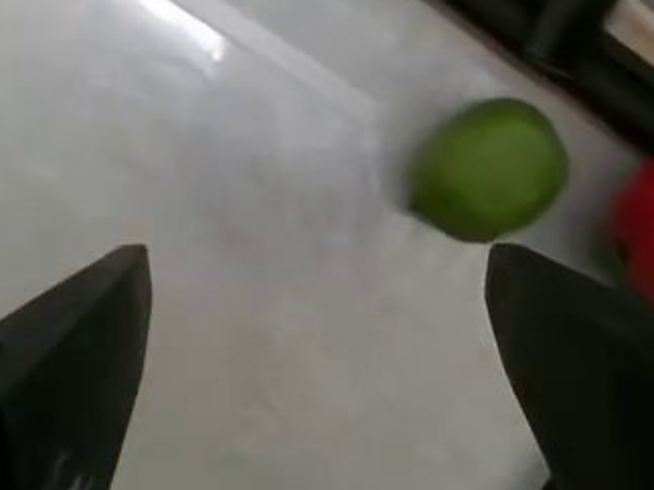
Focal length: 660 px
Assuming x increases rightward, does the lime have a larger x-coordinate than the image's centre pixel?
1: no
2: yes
2
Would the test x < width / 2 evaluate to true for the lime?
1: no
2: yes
1
